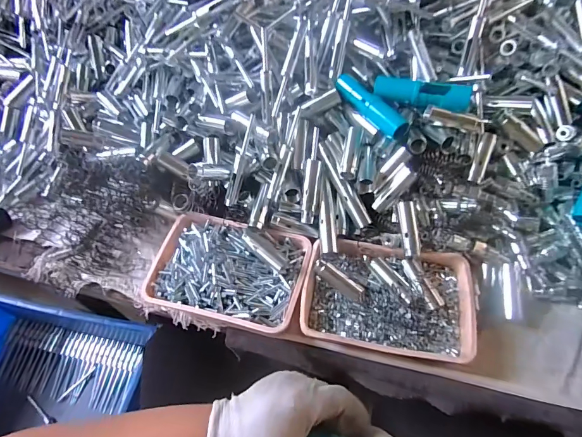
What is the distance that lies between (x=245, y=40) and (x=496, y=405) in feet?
1.927

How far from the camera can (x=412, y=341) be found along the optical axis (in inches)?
17.38

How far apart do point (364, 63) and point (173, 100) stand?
0.285 metres

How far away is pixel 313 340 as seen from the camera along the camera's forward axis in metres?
0.452

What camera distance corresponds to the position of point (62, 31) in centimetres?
64.3

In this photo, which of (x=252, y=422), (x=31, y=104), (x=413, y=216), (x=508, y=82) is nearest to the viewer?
(x=252, y=422)

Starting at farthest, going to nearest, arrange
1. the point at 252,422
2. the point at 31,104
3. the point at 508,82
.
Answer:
the point at 31,104
the point at 508,82
the point at 252,422

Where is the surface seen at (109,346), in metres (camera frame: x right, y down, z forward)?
(-0.390, 0.275, 0.786)

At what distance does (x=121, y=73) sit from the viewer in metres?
0.615

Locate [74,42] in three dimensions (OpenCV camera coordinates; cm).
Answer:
(-37.5, -30.5, 63.5)

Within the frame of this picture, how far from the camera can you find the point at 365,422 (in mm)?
320

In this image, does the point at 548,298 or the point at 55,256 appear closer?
the point at 548,298

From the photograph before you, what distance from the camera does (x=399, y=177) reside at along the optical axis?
48.2cm

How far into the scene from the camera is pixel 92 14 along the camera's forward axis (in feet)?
2.099

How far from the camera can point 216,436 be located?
11.65 inches

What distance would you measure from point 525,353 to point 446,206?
0.201m

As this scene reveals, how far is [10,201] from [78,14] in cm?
34.1

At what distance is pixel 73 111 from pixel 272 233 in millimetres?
393

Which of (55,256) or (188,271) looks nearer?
(188,271)

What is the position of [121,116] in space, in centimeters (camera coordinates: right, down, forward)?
(-26.6, -15.9, 57.2)

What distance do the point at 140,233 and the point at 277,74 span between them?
0.319 m

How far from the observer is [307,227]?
0.511 metres

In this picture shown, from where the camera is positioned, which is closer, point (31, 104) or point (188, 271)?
point (188, 271)
